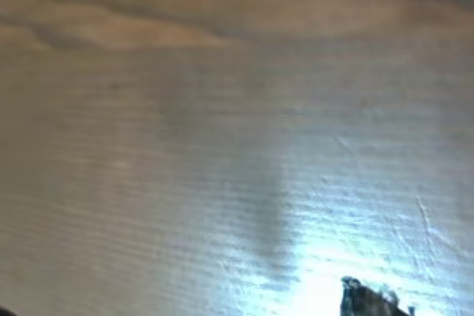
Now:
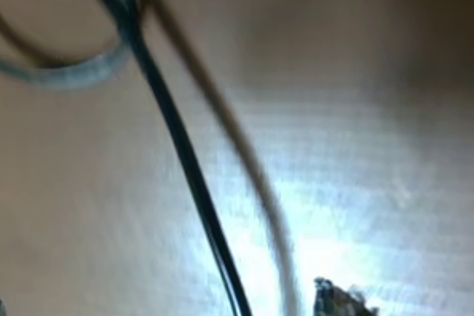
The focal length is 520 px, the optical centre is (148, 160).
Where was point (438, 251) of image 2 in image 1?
out of view
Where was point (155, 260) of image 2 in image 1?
out of view
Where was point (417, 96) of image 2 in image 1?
out of view
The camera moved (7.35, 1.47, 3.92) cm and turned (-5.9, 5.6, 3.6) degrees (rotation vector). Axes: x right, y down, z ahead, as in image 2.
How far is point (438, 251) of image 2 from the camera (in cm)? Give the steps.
Match in image 1: out of view, so can't triangulate
Depth ≈ 12.7 cm
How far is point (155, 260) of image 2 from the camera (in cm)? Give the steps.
Match in image 1: out of view, so can't triangulate
Depth ≈ 16.6 cm
